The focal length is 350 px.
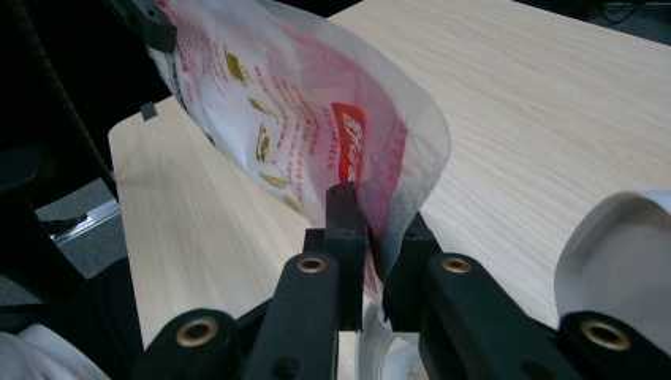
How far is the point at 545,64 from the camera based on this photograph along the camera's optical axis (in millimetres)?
394

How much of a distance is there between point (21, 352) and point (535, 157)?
0.51m

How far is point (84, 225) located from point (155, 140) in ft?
3.40

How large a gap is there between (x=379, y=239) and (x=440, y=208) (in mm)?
232

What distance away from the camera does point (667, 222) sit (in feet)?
0.29

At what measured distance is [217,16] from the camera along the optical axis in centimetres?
14.2

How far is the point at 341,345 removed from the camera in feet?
0.81

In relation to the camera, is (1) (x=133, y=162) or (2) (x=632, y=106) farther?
(1) (x=133, y=162)

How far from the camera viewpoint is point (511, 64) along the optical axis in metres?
0.41

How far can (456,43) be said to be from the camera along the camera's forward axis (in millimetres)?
458

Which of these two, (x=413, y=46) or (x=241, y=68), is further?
(x=413, y=46)

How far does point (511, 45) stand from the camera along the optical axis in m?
0.43

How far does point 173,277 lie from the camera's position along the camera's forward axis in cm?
31.7

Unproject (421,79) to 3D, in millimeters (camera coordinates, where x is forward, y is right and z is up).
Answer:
(424, 107, 136)

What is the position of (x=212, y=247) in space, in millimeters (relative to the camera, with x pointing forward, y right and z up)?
(329, -117, -55)

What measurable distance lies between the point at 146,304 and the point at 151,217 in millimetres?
104

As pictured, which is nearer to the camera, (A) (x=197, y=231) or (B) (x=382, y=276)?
(B) (x=382, y=276)

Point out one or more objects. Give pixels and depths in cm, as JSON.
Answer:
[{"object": "bag", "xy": [301, 102], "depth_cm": 12.3}]
